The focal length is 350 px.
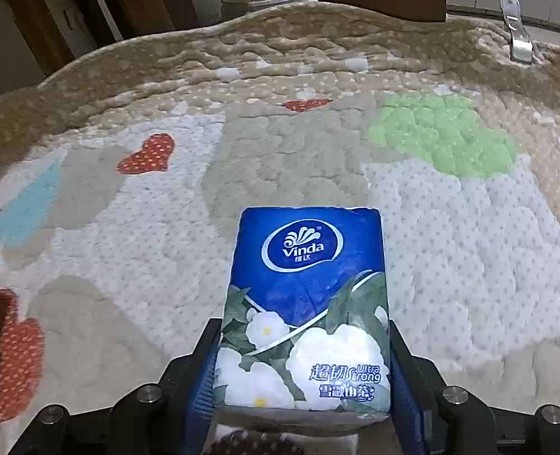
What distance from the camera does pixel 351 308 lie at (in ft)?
0.323

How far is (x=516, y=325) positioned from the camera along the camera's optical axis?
0.109m

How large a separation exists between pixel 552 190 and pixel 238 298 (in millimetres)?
161

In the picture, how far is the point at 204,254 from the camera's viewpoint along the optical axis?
0.160 metres

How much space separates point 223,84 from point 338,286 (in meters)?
0.199

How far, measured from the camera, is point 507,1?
0.783 ft

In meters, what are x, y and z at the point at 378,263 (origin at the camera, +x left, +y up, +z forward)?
(-0.031, -0.011, 0.107)

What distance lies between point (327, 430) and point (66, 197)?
0.725 ft

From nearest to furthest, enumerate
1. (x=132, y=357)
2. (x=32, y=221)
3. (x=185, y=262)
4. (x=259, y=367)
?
(x=259, y=367)
(x=132, y=357)
(x=185, y=262)
(x=32, y=221)

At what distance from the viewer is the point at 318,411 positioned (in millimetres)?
83

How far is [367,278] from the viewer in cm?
10.4

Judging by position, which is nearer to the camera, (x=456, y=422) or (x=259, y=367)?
(x=456, y=422)

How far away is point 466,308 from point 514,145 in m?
0.107

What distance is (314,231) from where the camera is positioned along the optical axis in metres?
0.114

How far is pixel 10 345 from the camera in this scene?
0.491 feet

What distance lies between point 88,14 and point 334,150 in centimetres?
127.5

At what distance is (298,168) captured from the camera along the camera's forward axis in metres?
0.180

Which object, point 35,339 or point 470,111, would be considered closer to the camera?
point 35,339

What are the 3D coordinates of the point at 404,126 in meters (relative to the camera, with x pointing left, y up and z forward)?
(-0.071, 0.059, 0.186)

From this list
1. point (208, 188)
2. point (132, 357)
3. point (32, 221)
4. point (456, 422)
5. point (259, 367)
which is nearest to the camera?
point (456, 422)

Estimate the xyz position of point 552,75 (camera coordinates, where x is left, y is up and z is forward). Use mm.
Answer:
(-213, 123, 191)

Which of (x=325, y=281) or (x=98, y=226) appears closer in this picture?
(x=325, y=281)

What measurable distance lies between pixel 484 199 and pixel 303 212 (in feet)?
0.304
